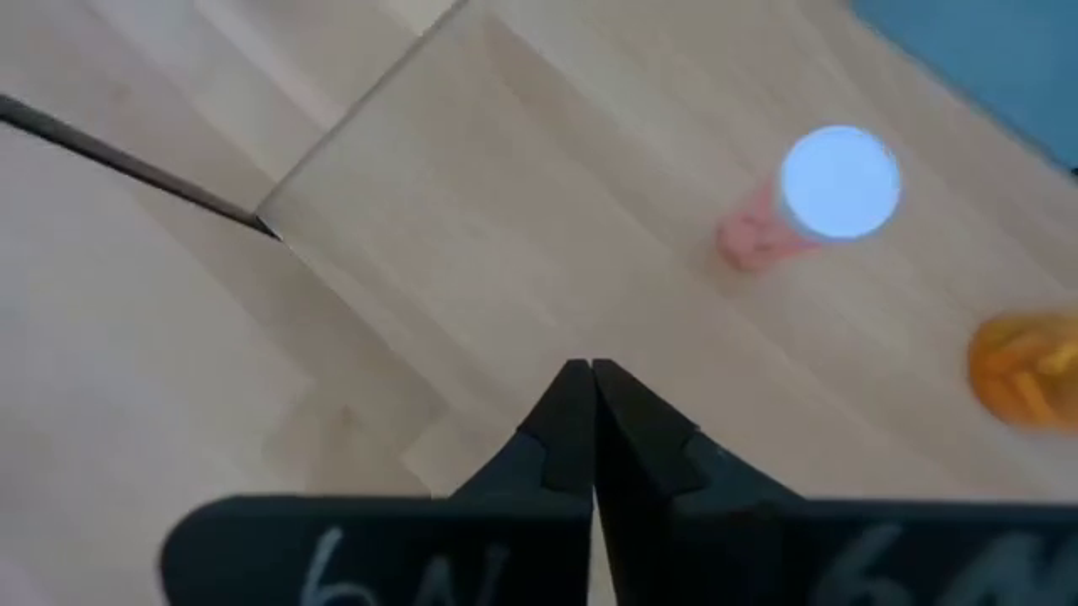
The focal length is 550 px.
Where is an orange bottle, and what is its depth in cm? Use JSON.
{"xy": [1023, 369], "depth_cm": 16.3}
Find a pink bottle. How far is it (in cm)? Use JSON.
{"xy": [822, 199], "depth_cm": 12.4}
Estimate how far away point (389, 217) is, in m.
0.190
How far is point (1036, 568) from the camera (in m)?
0.035
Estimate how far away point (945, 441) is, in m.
0.171
